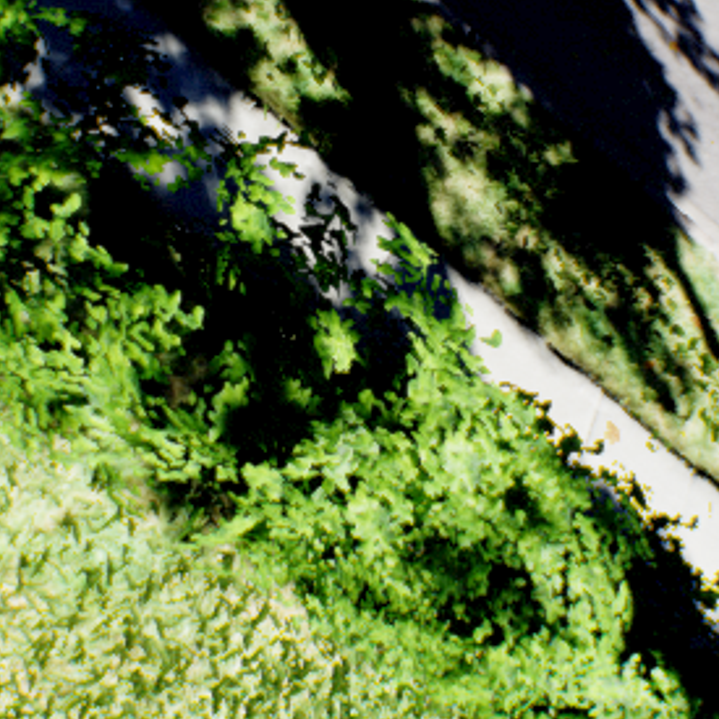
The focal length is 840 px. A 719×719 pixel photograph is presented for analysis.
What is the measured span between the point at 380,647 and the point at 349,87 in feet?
11.6

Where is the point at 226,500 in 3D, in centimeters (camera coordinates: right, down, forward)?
(-70, 69, 444)

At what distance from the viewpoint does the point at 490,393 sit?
3.60 m

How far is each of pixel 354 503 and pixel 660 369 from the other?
12.2 ft

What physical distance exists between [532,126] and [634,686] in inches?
163

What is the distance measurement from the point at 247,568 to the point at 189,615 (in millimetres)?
342

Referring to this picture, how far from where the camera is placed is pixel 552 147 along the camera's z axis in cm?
650

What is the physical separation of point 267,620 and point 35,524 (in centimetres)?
123

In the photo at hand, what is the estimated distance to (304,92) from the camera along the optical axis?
17.9 ft

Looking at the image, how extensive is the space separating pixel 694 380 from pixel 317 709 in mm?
3669

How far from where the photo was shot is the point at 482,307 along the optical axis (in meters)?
5.59

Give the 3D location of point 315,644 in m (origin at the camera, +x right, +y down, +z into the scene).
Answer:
(-0.23, 1.39, 4.43)

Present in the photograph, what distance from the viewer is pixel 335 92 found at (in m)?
5.59

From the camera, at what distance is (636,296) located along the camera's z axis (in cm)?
629

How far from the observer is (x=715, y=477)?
20.0 feet

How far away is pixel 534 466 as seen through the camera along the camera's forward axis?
154 inches

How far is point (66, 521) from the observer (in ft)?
13.2

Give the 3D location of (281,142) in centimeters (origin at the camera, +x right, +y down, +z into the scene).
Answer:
(-34, -95, 351)
